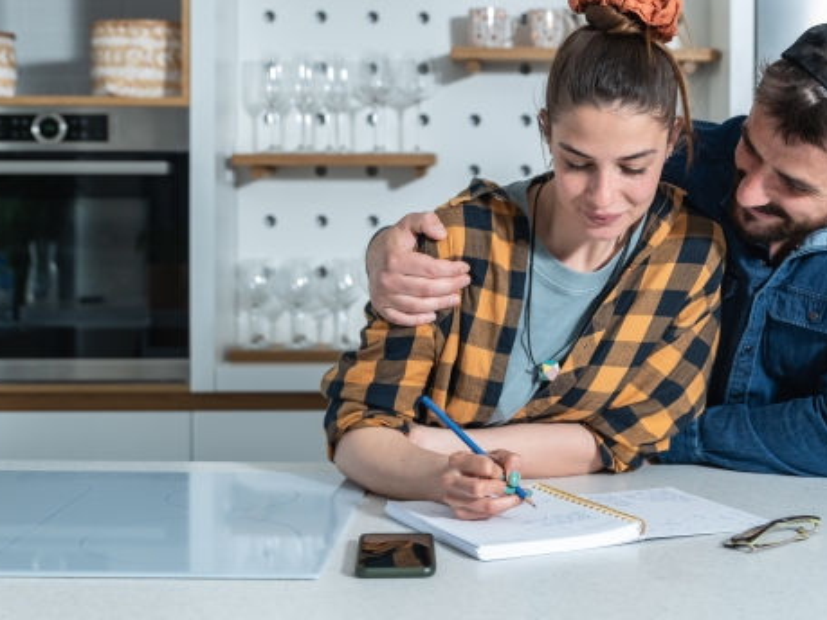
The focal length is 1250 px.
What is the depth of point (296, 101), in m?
2.947
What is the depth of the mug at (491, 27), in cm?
294.5
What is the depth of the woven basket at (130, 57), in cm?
282.6
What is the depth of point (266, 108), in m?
3.047
